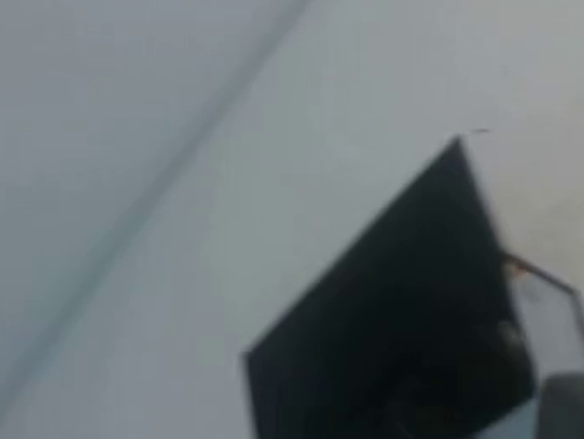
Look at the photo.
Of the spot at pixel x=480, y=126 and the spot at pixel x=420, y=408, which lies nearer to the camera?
The spot at pixel x=420, y=408

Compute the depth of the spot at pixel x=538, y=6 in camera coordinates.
About 54.2 centimetres

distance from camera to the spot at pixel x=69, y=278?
About 94.2 centimetres

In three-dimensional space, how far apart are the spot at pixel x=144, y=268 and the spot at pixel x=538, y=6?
About 45.4 centimetres

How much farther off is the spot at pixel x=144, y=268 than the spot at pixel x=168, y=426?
About 19.0 centimetres

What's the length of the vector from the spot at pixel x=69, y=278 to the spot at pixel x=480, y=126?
About 51.4 centimetres

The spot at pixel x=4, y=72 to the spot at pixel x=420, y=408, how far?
About 52.7 centimetres

